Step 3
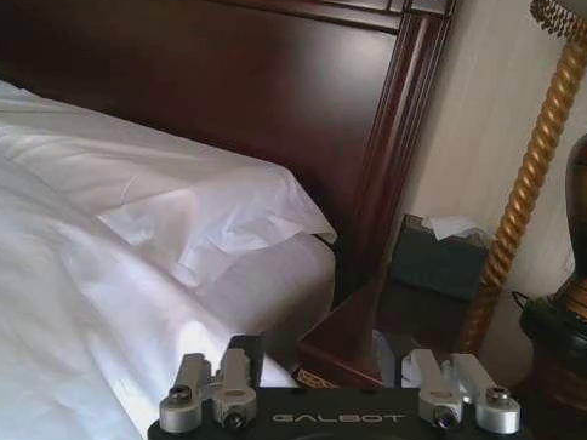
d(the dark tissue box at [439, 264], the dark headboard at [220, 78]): 658 millimetres
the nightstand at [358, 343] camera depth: 516 millimetres
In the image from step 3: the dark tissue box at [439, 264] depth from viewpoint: 667 millimetres
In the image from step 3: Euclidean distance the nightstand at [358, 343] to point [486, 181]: 521 millimetres
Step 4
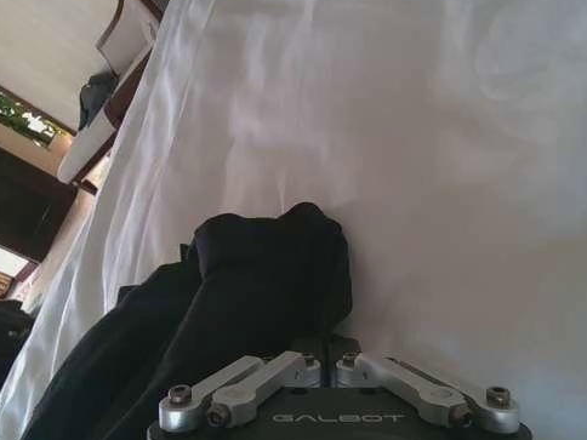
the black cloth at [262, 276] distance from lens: 233 millimetres
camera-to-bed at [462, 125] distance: 232 millimetres
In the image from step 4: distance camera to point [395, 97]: 277 millimetres
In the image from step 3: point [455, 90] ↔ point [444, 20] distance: 127 millimetres
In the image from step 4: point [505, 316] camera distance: 163 millimetres
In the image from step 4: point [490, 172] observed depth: 204 millimetres
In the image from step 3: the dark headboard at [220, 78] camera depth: 1060 millimetres
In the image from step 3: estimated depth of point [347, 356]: 489 millimetres
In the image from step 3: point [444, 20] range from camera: 836 millimetres
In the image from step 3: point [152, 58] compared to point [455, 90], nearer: point [455, 90]
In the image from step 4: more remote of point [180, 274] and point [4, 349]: point [4, 349]
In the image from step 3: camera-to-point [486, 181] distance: 892 millimetres
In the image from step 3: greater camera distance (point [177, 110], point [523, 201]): point [177, 110]
